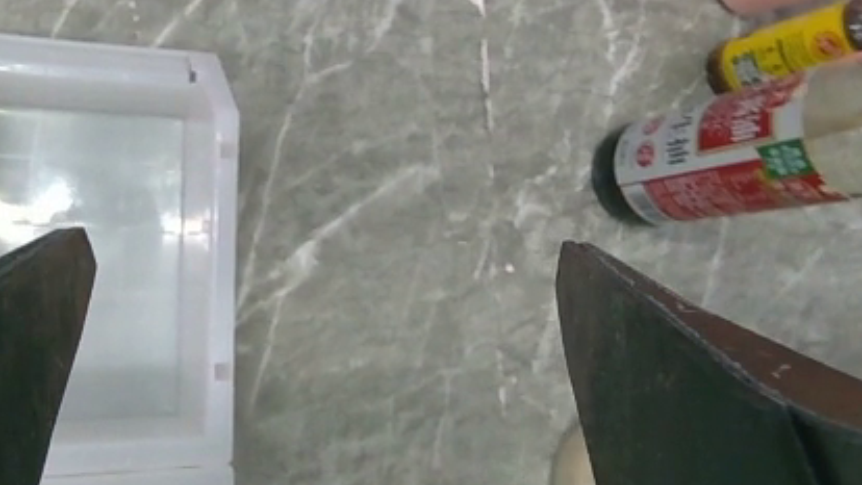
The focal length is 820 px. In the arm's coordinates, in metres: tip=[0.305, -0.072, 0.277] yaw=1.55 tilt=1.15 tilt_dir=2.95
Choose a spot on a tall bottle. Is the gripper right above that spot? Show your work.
Tall bottle: at (854, 128)
Spot straight below the gripper: (142, 311)
Offset right in the image ≈ 0.265 m
Offset up in the image ≈ 0.079 m
Image right, in the arm's axes = (cos(yaw), sin(yaw)) = (cos(1.55), sin(1.55)) = (0.021, 1.000)
Image up, in the arm's axes = (-sin(yaw), cos(yaw)) = (-1.000, 0.021)
Move = offset right · image right + offset up · image up = 0.265 · (0.021, 1.000) + 0.079 · (-1.000, 0.021) = (-0.073, 0.267) m
Goal = tip + move = (0.305, -0.072) + (-0.073, 0.267) = (0.232, 0.195) m
Distance to move = √((-0.073)² + 0.267²) = 0.277 m
Lined up (within 0.02 m)? 0.277 ≥ 0.02, so no
